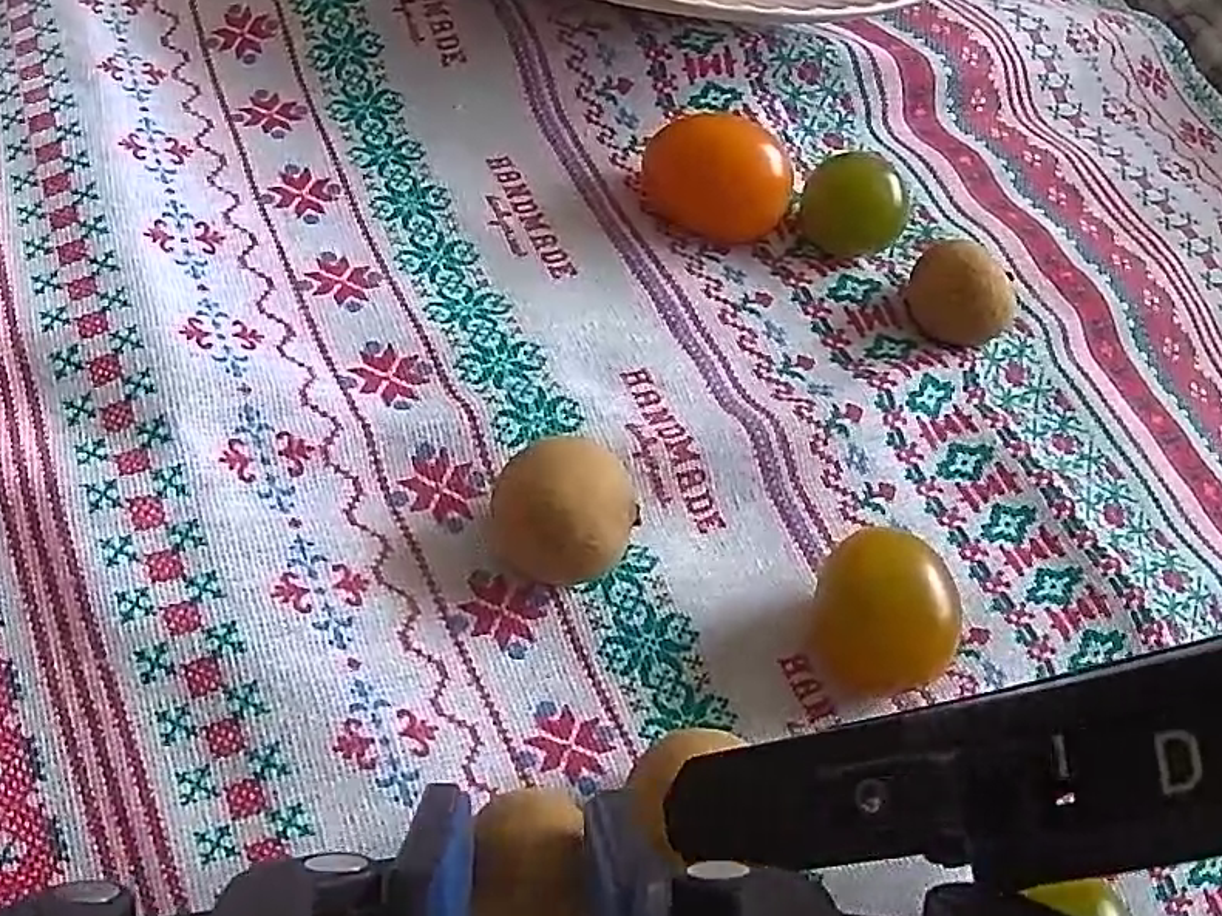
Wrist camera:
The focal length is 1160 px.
- the small tan fruit located at (x=561, y=507) grasp width: 2.7 cm.
- est. distance the small tan fruit located at (x=561, y=507) to the green tomato located at (x=853, y=207): 12.0 cm.
- estimated depth of the green tomato located at (x=853, y=207): 26.1 cm.
- distance from camera to the small tan fruit located at (x=561, y=507): 20.1 cm.
